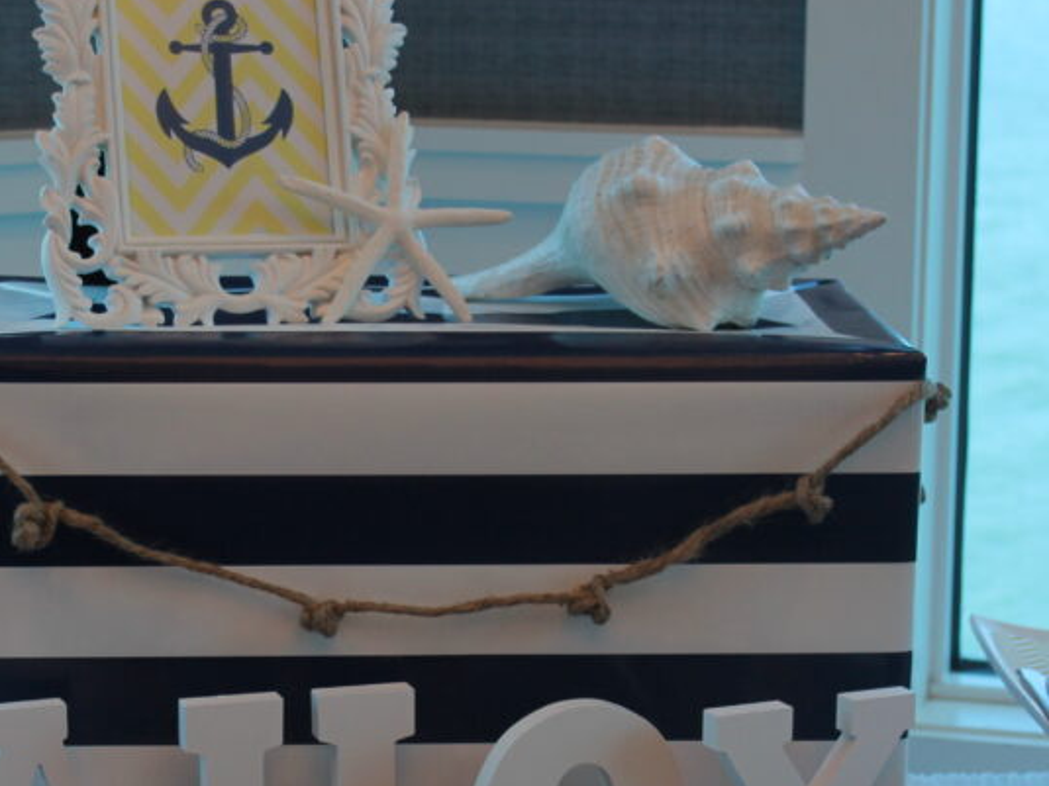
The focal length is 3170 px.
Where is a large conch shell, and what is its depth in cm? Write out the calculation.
Position in the image: (679, 240)
Opposite edges: (455, 283), (883, 220)
Apparent size = sqrt((883 - 455)^2 + (283 - 220)^2) = 433 px
Actual size ≈ 24.8 cm
Distance = focal length * actual size / apparent size = 3170 * 24.8 / 433 = 181.6 cm
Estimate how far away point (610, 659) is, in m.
1.777
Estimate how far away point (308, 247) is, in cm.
184.2
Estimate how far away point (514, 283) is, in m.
1.954
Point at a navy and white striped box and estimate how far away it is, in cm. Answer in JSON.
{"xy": [424, 530], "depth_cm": 175.6}
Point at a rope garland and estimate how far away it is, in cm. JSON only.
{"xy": [328, 612], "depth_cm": 174.6}
